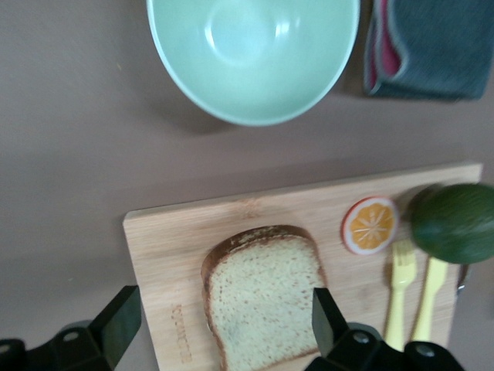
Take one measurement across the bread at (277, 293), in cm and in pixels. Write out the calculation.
Actual span ≈ 10.8 cm
Edges: (205, 312), (325, 282)
Span in the image = sqrt((325 - 205)^2 + (312 - 282)^2) = 124 px
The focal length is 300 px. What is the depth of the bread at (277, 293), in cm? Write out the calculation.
Depth = focal length * actual span / span in the image = 300 * 10.8 / 124 = 26.1 cm
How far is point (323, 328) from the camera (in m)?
0.126
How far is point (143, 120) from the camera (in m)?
0.221
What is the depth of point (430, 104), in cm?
26.9
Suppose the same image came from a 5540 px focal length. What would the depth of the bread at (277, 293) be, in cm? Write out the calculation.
Depth = focal length * actual span / span in the image = 5540 * 10.8 / 124 = 482.5 cm
